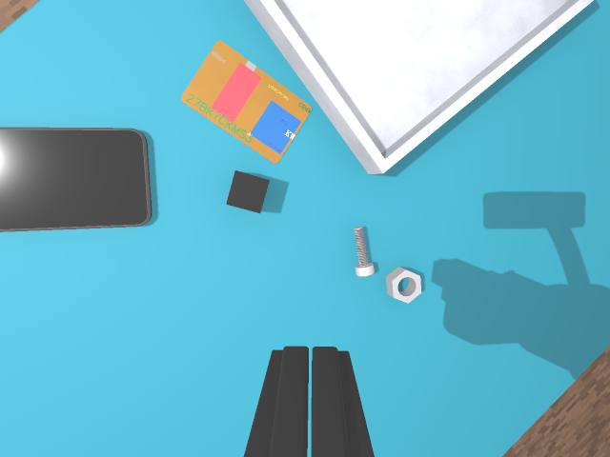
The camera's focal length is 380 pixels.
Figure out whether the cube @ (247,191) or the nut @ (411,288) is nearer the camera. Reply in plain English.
Out of the nut @ (411,288) and the cube @ (247,191), closest to the camera is the cube.

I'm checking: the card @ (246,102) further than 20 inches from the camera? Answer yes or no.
no

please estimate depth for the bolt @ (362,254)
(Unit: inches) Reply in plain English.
The distance between the lens and the bolt @ (362,254) is 12.5 inches.

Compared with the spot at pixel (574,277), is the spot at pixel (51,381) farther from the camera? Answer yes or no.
no

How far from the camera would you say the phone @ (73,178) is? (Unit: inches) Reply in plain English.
Seen from the camera, the phone @ (73,178) lies at a depth of 10.6 inches.

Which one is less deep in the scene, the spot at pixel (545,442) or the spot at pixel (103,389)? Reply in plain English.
Out of the spot at pixel (545,442) and the spot at pixel (103,389), closest to the camera is the spot at pixel (103,389).

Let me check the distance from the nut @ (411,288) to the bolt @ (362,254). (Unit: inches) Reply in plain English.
A string stretched from the nut @ (411,288) to the bolt @ (362,254) would measure 2.2 inches.

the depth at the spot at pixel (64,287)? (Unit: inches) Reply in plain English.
The depth of the spot at pixel (64,287) is 11.2 inches.

